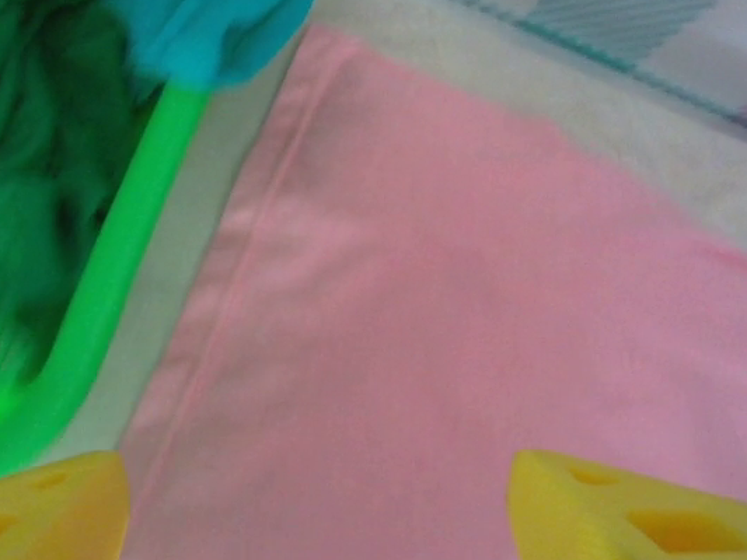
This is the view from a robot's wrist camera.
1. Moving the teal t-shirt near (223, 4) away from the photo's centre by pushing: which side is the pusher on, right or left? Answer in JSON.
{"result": "right"}
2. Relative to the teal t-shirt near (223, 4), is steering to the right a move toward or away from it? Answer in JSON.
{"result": "away from"}
